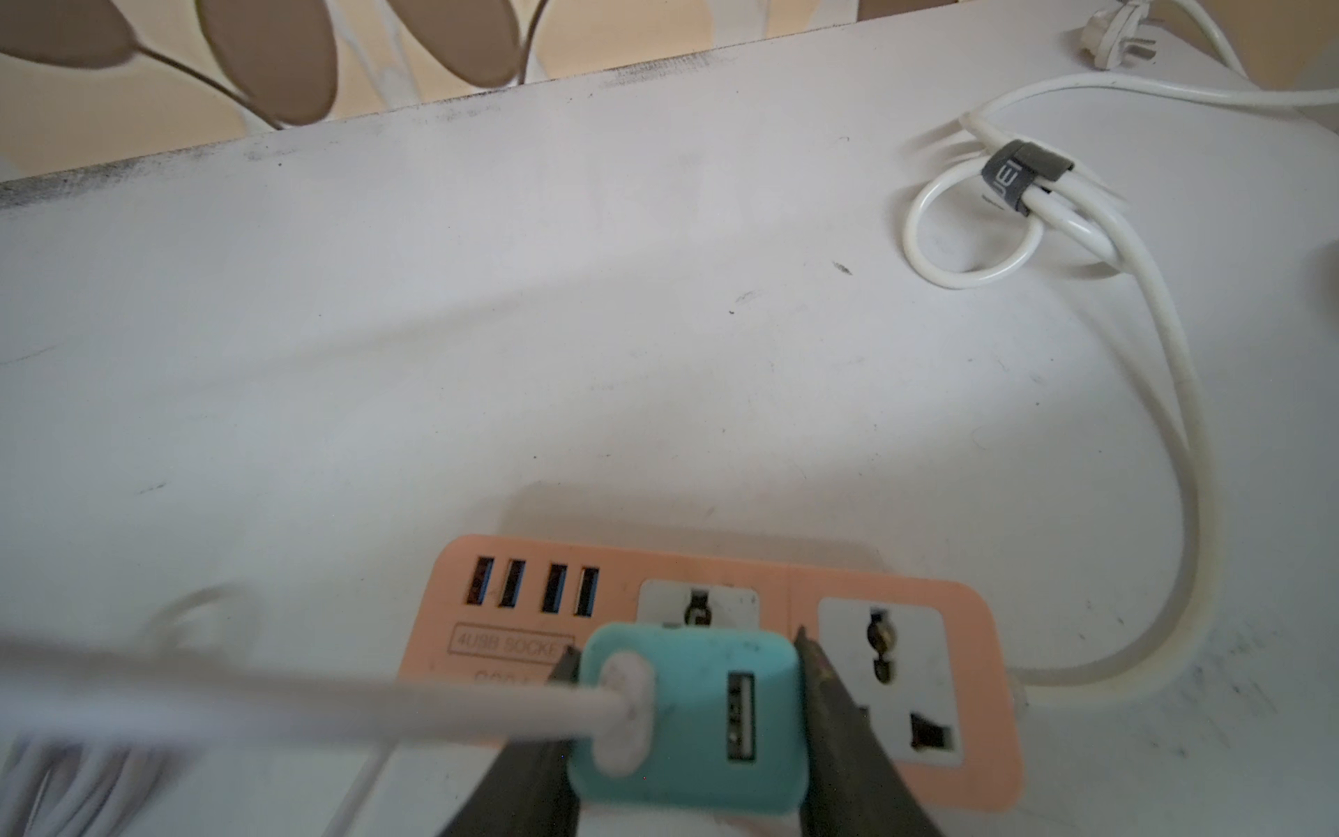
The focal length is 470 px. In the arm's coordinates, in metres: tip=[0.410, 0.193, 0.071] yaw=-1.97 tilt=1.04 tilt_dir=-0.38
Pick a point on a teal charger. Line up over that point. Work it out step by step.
Teal charger: at (695, 716)
Spot straight below the gripper: (684, 677)
Offset right in the picture: about 0.002 m
Offset up in the picture: about -0.007 m
Picture right, in the arm's axes = (cos(yaw), sin(yaw)) = (cos(-1.97), sin(-1.97)) = (-0.389, -0.921)
Picture up, in the arm's axes = (-sin(yaw), cos(yaw)) = (0.921, -0.389)
Move = offset right * picture right + offset up * picture up = 0.002 * (-0.389, -0.921) + (-0.007) * (0.921, -0.389) = (-0.007, 0.001) m
Goal = tip + move = (0.410, 0.193) + (-0.007, 0.001) = (0.403, 0.194) m
Length of the move = sqrt((-0.007)^2 + 0.001^2) = 0.007 m
Lined up to begin with (within 0.02 m)? 0.007 < 0.02, so yes
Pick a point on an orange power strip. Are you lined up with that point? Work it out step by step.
Orange power strip: at (978, 653)
Spot straight below the gripper: (684, 677)
Offset right in the picture: about 0.079 m
Offset up in the picture: about 0.008 m
Picture right, in the arm's axes = (cos(yaw), sin(yaw)) = (cos(-1.97), sin(-1.97)) = (-0.389, -0.921)
Picture up, in the arm's axes = (-sin(yaw), cos(yaw)) = (0.921, -0.389)
Move = offset right * picture right + offset up * picture up = 0.079 * (-0.389, -0.921) + 0.008 * (0.921, -0.389) = (-0.023, -0.076) m
Goal = tip + move = (0.410, 0.193) + (-0.023, -0.076) = (0.387, 0.117) m
Length of the move = sqrt((-0.023)^2 + (-0.076)^2) = 0.079 m
Lined up (within 0.02 m)? 0.079 >= 0.02, so no
